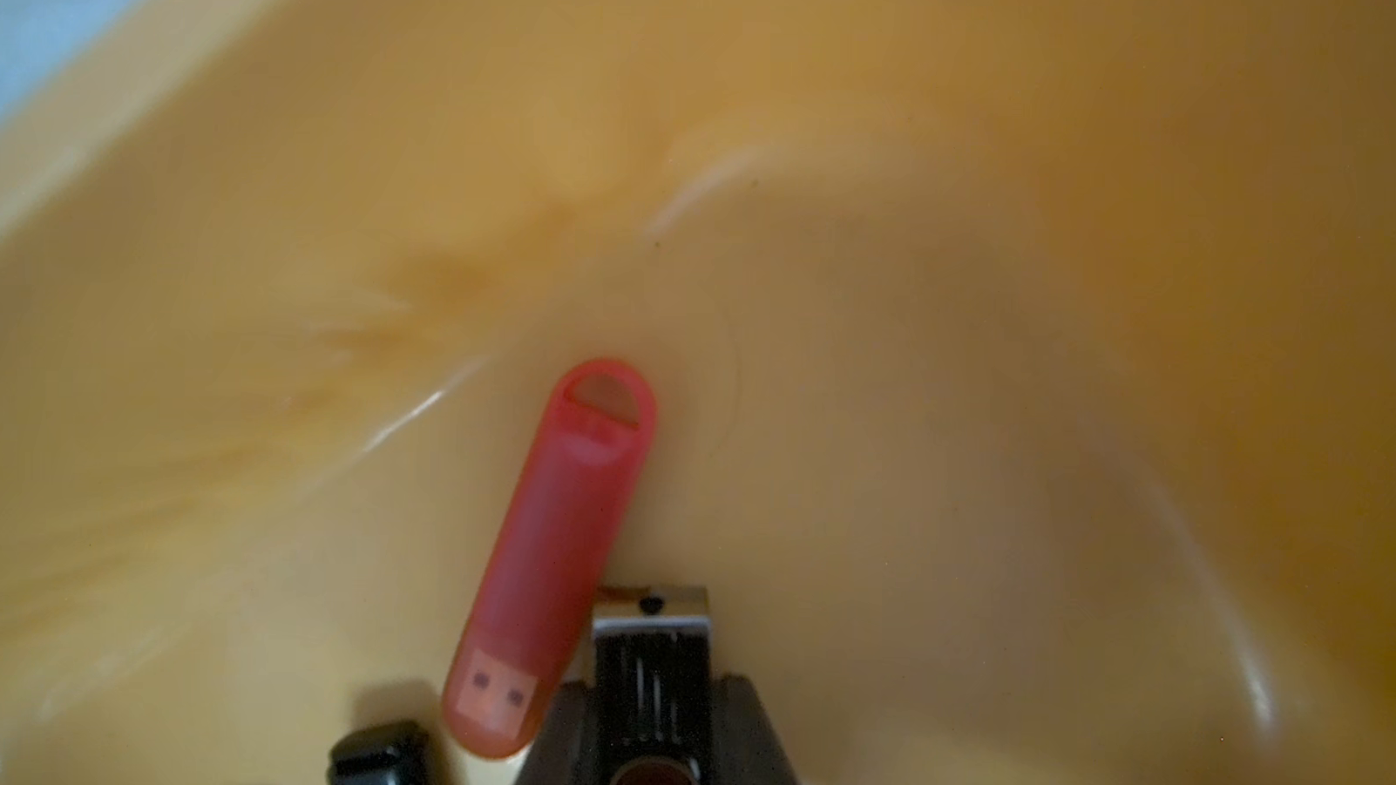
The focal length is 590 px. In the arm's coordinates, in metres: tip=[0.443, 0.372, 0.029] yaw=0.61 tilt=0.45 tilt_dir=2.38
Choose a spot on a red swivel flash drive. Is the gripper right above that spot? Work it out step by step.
Red swivel flash drive: pixel (652, 683)
Where the gripper would land: (652, 713)
Gap right in the image ≈ 0.000 m
Gap up in the image ≈ 0.010 m
Image right, in the arm's axes = (cos(yaw), sin(yaw)) = (cos(0.61), sin(0.61)) = (0.820, 0.573)
Image up, in the arm's axes = (-sin(yaw), cos(yaw)) = (-0.573, 0.820)
Move = gap right × image right + gap up × image up = 0.000 × (0.820, 0.573) + 0.010 × (-0.573, 0.820) = (-0.006, 0.008) m
Target = tip + move = (0.443, 0.372) + (-0.006, 0.008) = (0.437, 0.380) m
Distance to move = √((-0.006)² + 0.008²) = 0.010 m
Lined up (within 0.02 m)? 0.010 < 0.02, so yes
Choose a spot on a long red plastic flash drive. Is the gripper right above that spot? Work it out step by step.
Long red plastic flash drive: pixel (556, 535)
Where the gripper would land: (652, 713)
Gap right in the image ≈ -0.016 m
Gap up in the image ≈ 0.028 m
Image right, in the arm's axes = (cos(yaw), sin(yaw)) = (cos(0.61), sin(0.61)) = (0.820, 0.573)
Image up, in the arm's axes = (-sin(yaw), cos(yaw)) = (-0.573, 0.820)
Move = gap right × image right + gap up × image up = -0.016 × (0.820, 0.573) + 0.028 × (-0.573, 0.820) = (-0.029, 0.014) m
Target = tip + move = (0.443, 0.372) + (-0.029, 0.014) = (0.414, 0.386) m
Distance to move = √((-0.029)² + 0.014²) = 0.032 m
Lined up (within 0.02 m)? 0.032 ≥ 0.02, so no
